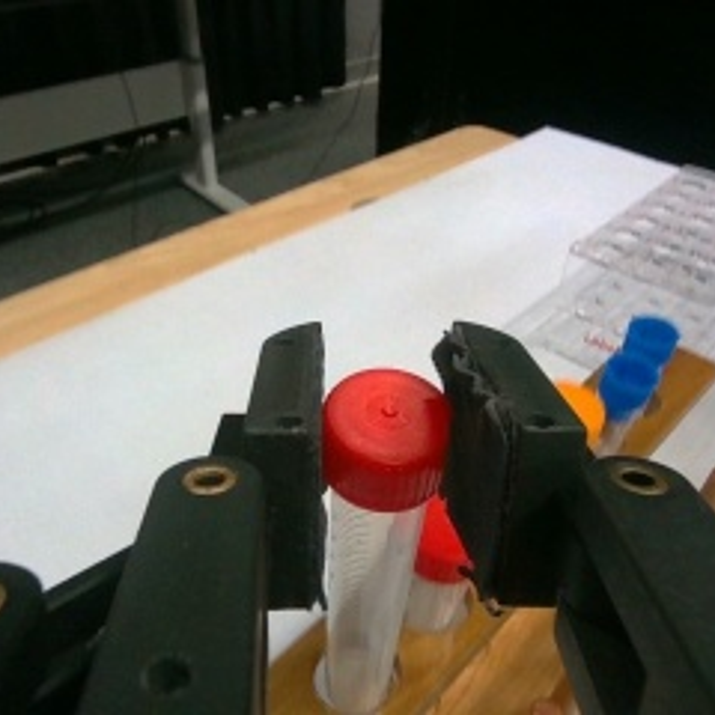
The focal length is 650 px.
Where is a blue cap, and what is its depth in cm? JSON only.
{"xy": [630, 376], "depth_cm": 20.0}
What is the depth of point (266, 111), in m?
2.541
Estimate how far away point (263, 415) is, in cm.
7.7
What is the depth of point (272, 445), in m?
0.074
